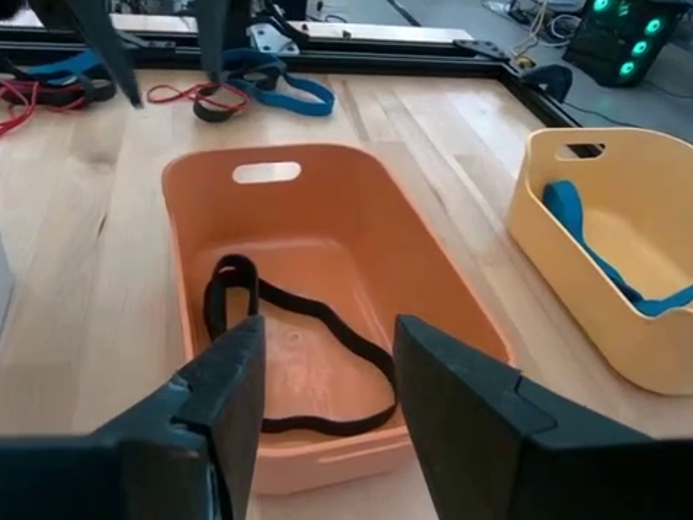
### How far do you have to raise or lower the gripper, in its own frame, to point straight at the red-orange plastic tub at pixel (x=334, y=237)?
Shift 54 mm down.

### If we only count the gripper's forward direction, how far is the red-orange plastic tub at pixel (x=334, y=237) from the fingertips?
About 244 mm.

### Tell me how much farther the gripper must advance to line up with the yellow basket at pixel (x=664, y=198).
Something like 280 mm.

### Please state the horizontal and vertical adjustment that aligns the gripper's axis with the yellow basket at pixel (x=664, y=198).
Shift 302 mm right and 32 mm down.

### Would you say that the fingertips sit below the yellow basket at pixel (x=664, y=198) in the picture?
Yes.

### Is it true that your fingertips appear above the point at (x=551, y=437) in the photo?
Yes.

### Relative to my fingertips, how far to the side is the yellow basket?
302 mm right.

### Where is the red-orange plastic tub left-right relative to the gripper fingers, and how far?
30 mm right or so.

